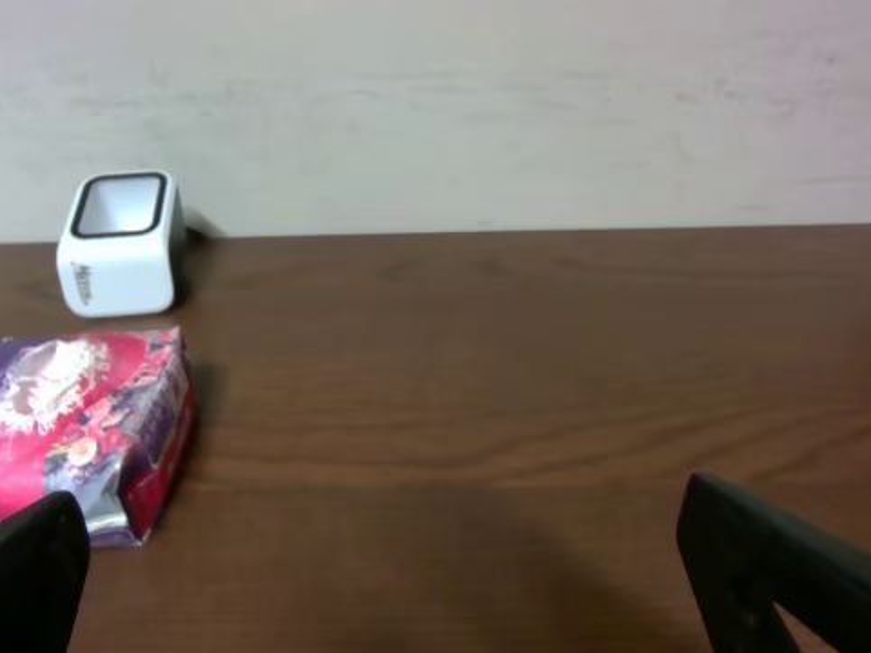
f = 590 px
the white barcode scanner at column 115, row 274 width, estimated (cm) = 9
